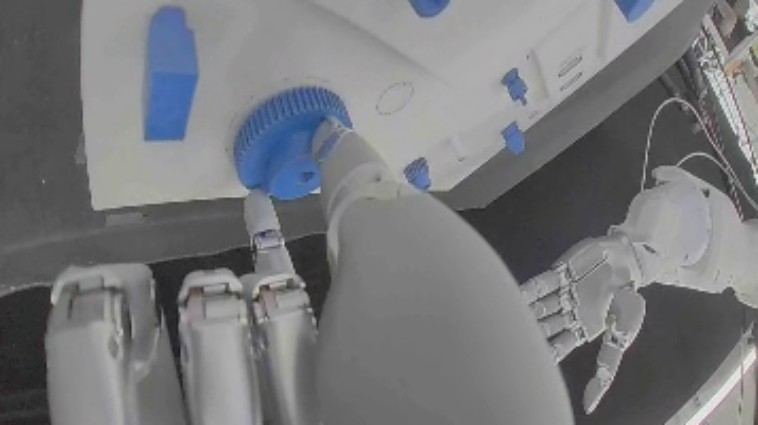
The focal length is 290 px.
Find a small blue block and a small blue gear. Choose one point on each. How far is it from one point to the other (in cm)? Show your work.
Small blue block: pixel (173, 71), depth ≈ 5.8 cm
Small blue gear: pixel (274, 139), depth ≈ 12.7 cm
Difference across the image ≈ 1.0 cm
Depth difference = 12.7 - 5.8 = 6.9 cm
Total distance = √(difference across the image² + depth difference²) = √(1.0² + 6.9²) = 7.0 cm
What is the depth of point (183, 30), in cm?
6.5
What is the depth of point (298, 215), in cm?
25.9
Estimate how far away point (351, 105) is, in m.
0.15
